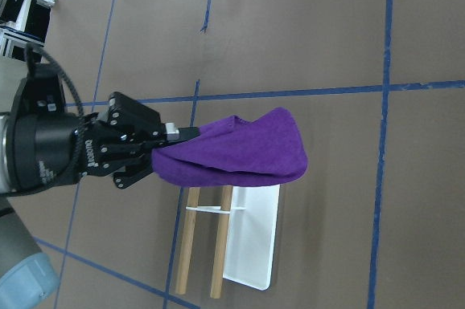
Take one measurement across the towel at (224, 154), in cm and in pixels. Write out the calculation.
True span ≈ 17.2 cm
Opposite edges: (153, 167), (301, 141)
Span in the image = √((301 − 153)² + (167 − 141)²) = 150 px
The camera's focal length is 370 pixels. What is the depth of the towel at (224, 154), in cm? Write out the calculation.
Depth = focal length × true span / span in the image = 370 × 17.2 / 150 = 42.4 cm
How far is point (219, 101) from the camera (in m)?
0.757
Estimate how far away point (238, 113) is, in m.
0.720
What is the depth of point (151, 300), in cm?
76.0
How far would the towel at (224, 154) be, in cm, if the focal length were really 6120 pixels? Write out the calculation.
Depth = focal length × true span / span in the image = 6120 × 17.2 / 150 = 701.8 cm
